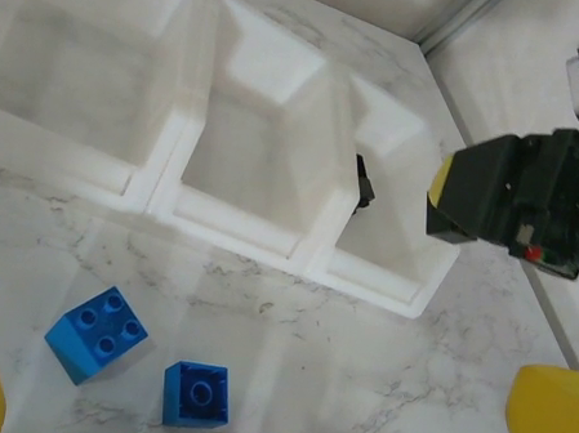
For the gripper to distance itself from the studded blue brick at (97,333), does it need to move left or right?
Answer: Right
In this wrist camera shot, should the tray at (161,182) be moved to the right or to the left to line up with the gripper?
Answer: Right
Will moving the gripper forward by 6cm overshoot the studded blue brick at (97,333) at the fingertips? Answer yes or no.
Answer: No
